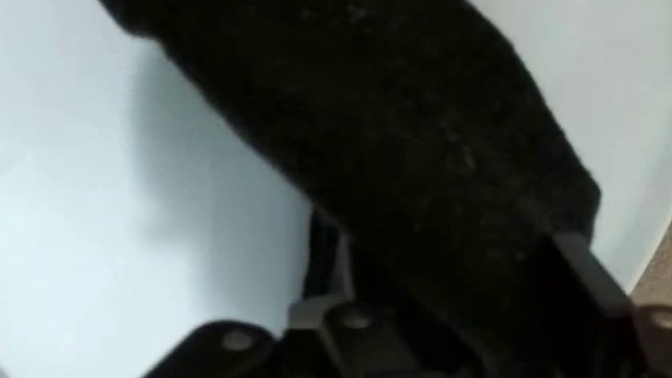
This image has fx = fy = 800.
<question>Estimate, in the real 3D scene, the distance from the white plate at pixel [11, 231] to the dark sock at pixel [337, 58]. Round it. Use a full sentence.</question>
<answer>distance from the white plate at pixel [11, 231] to the dark sock at pixel [337, 58] is roughly 9 centimetres</answer>
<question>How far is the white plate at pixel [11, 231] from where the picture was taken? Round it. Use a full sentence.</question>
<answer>The picture puts the white plate at pixel [11, 231] at a depth of 19 centimetres.</answer>
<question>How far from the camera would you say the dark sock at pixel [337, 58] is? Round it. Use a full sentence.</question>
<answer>The distance from the camera to the dark sock at pixel [337, 58] is 16 centimetres.</answer>
